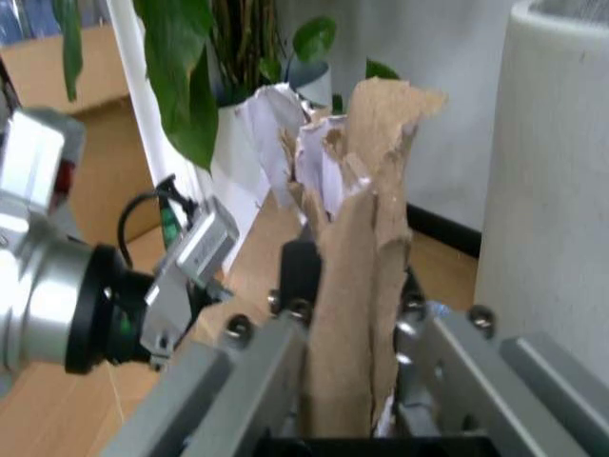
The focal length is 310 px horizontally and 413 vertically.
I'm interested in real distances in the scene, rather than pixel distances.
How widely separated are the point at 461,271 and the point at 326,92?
499 millimetres

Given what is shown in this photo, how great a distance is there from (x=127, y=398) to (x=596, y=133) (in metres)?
0.849

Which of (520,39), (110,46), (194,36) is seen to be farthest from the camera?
(110,46)

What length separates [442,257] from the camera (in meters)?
0.849

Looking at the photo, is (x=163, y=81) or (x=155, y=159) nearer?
(x=163, y=81)

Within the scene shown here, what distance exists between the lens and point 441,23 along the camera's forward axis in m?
0.716

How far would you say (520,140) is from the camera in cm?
25.0

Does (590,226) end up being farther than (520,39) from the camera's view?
No

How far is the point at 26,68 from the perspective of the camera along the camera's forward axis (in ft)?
2.914

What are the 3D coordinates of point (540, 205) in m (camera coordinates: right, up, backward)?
(0.184, 0.014, -0.230)

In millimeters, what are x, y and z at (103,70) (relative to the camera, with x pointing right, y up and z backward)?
(-639, 386, -978)

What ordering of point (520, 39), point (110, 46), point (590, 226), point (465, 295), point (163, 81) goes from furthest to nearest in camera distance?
1. point (110, 46)
2. point (465, 295)
3. point (163, 81)
4. point (520, 39)
5. point (590, 226)

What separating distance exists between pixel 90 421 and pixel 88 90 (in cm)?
73.9

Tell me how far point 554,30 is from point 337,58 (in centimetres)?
85.1

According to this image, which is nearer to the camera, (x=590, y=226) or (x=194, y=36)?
(x=590, y=226)

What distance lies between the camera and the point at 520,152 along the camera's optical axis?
0.817 ft

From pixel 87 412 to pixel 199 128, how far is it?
0.573 metres

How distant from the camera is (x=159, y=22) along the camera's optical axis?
47.4cm

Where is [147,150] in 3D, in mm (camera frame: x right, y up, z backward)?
(-503, 196, -1001)

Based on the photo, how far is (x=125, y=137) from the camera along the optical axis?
43.31 inches

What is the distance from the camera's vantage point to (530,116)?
23.3cm

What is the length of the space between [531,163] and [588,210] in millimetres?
54

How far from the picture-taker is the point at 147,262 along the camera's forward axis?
1.090 m
